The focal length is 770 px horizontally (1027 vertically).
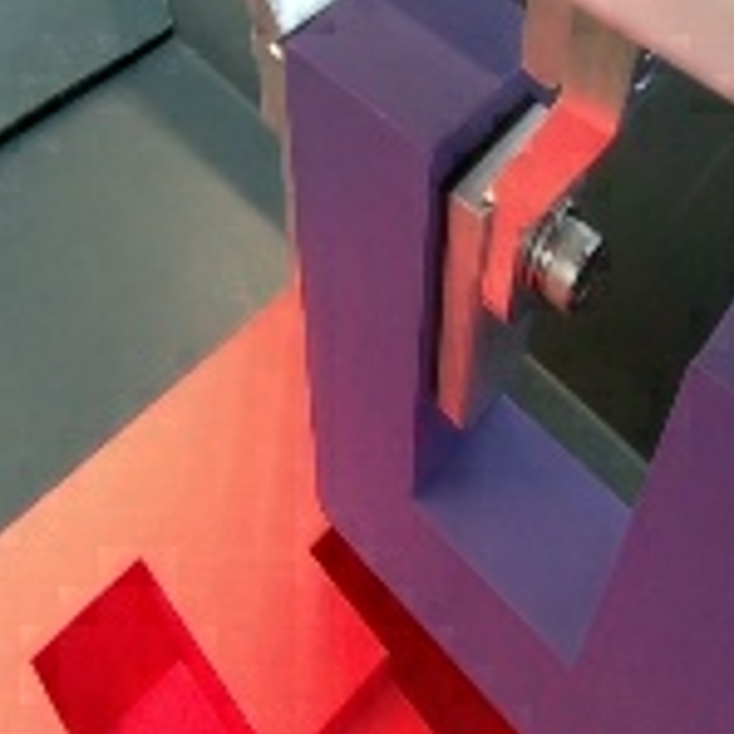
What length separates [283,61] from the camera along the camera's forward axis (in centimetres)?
13.4

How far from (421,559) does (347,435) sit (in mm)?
27

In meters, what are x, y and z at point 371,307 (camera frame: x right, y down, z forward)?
(0.001, -0.008, 0.141)

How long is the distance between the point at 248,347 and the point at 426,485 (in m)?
0.095

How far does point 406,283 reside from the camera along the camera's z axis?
130 mm

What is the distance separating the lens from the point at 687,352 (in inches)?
10.12

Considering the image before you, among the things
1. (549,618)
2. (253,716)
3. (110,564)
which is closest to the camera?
(549,618)

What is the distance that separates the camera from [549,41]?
0.333ft

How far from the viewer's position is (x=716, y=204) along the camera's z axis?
0.242 m

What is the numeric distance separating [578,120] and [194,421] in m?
0.149

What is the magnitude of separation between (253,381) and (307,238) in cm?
9.4

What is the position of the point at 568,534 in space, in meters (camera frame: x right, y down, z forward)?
(0.042, 0.026, 0.159)

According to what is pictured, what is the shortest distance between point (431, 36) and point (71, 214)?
281 millimetres

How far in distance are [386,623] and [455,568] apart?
71mm

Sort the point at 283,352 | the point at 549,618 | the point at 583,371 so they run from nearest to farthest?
the point at 549,618, the point at 283,352, the point at 583,371

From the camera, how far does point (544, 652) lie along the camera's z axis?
149 mm

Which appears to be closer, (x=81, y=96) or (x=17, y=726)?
(x=17, y=726)

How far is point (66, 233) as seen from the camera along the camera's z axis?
1.168 feet

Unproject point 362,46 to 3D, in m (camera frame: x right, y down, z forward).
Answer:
(-0.001, -0.037, 0.124)

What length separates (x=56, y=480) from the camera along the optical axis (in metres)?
0.285

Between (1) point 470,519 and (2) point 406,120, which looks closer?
(2) point 406,120

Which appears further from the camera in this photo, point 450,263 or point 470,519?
point 470,519

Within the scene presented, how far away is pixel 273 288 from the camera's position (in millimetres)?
331
